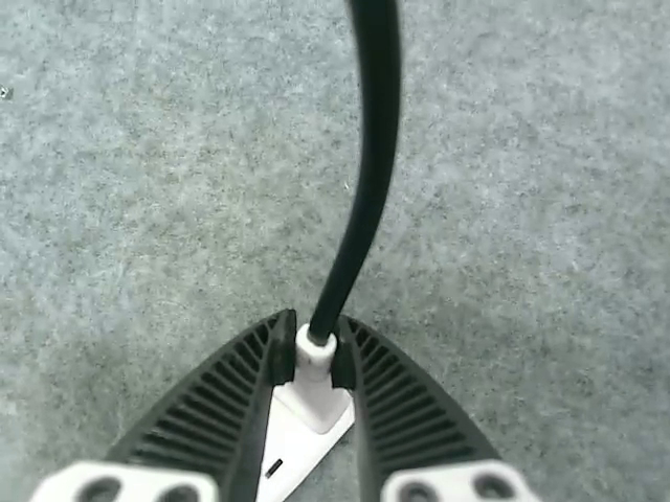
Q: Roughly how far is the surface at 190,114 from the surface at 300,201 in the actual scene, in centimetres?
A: I'd say 6.7 cm.
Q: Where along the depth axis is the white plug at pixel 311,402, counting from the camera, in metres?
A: Approximately 0.126 m.
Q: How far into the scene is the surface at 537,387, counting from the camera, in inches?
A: The camera is 6.3 in from the surface at 537,387.
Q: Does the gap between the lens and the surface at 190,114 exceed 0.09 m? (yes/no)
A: yes
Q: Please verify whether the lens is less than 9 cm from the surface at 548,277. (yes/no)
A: no
